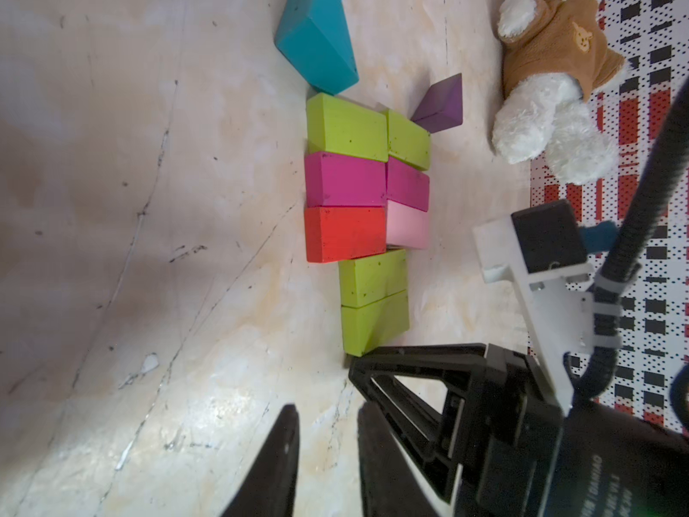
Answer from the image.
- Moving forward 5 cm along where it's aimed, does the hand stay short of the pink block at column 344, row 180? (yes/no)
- yes
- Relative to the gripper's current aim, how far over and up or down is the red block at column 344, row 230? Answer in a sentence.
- Along its own axes, the gripper should go toward the red block at column 344, row 230 by 1 cm right and 2 cm up.
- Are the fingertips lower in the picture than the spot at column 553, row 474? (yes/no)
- No.
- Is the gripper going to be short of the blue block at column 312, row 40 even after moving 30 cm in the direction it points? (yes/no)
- no
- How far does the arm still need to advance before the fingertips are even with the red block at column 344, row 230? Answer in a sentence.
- Counting only the direction the gripper points, the red block at column 344, row 230 is ahead of the jaw tips by 10 cm.
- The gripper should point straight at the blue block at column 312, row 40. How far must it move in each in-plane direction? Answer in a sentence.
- The planar move that aligns the end effector with the blue block at column 312, row 40 is 1 cm left and 11 cm up.
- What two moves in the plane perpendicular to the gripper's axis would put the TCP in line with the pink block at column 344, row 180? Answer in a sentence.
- The alignment correction needed for the pink block at column 344, row 180 in the gripper's own frame is 1 cm right and 5 cm up.
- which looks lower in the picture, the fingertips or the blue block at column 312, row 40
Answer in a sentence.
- The fingertips are lower in the picture.
